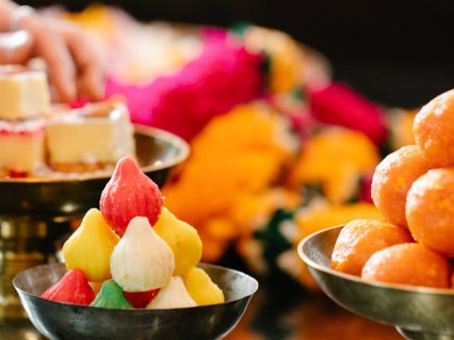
Could you tell me whether the pile of laddus at [134, 252] would fit into a gap 50 mm wide? Write 1 for yes and 0 for no.
Answer: 0
If you measured straight from the pile of laddus at [134, 252] to the square barfi sweet at [6, 92] with a ruler, what would you get (mm)?
Answer: 249 mm
Between the square barfi sweet at [6, 92] and the pile of laddus at [134, 252], what's closest to the camera?
Answer: the pile of laddus
length the round orange sweet at [408, 266] please
Measure in mm.
Answer: 41 mm
Tell me the distance from the viewpoint to the round orange sweet at [408, 266]. Measure in mm.
Answer: 972 mm
